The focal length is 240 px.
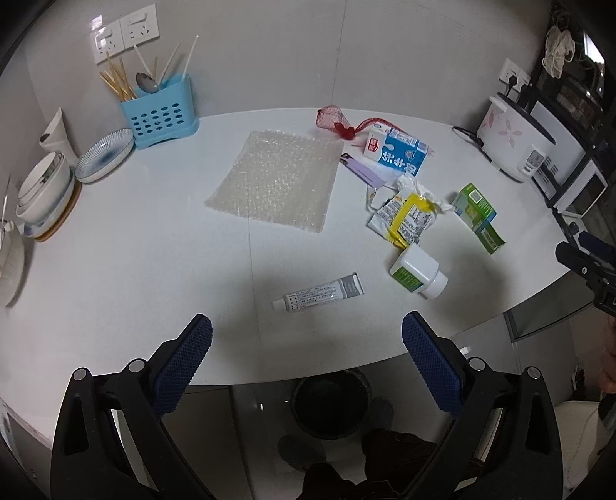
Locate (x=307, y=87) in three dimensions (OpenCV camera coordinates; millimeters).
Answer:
(5, -382, 452)

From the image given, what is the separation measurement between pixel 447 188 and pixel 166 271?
0.506 m

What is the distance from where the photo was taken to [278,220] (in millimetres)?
324

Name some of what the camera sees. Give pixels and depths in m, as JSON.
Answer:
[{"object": "yellow wrapper", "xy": [404, 219], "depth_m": 0.325}, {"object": "small grey tube", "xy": [320, 293], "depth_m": 0.277}, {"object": "green box", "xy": [477, 215], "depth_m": 0.324}, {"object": "white bench", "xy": [116, 269], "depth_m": 0.266}, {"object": "dark bin", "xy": [331, 408], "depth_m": 0.859}, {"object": "white bottle", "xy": [418, 271], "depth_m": 0.256}]

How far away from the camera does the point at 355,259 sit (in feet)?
0.996

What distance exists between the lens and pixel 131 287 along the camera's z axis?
25.7cm

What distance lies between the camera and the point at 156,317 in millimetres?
242

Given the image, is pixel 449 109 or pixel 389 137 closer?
pixel 389 137

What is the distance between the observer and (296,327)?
0.838 feet

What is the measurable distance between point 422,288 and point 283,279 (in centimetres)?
17.0

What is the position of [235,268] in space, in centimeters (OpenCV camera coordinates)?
(-8.7, 1.9, 28.4)

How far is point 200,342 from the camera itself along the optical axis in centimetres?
9.2

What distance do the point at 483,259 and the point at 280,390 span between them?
0.932 m

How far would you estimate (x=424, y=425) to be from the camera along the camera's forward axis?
833 mm

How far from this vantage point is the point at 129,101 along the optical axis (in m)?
0.297

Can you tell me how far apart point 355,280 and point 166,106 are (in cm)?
47.5

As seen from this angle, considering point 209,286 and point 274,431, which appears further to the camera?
point 274,431

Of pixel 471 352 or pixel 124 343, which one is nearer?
pixel 124 343
